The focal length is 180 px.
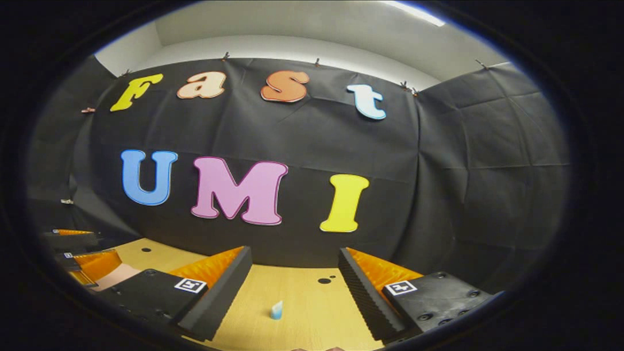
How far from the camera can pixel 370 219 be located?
2.395 ft

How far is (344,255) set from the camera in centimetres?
12.6

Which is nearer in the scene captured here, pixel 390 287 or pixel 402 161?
pixel 390 287

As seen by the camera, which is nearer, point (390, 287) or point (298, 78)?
point (390, 287)

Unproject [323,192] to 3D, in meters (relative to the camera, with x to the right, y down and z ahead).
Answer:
(0.047, 0.076, 0.686)

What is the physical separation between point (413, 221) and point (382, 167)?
357 mm

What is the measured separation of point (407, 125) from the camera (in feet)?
2.492

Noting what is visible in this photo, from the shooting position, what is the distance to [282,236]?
0.668 meters

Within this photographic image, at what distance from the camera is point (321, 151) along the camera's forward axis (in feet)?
2.233

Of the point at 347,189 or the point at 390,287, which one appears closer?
the point at 390,287

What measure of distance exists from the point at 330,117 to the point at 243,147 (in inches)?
14.77

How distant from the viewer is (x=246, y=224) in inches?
25.11

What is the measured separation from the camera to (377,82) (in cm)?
74.7

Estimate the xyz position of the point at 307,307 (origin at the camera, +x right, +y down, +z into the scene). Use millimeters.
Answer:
(0, 524, 435)

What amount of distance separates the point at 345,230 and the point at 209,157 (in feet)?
2.171

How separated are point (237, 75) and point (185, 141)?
0.419 m

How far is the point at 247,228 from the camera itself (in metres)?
0.639
